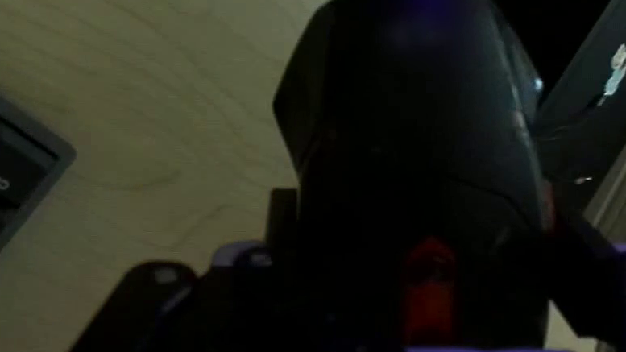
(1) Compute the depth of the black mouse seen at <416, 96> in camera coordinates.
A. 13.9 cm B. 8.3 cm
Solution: A
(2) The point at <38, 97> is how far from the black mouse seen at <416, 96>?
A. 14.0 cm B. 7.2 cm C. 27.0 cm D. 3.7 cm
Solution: A
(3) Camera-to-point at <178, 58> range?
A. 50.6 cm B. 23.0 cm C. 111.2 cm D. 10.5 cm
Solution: B
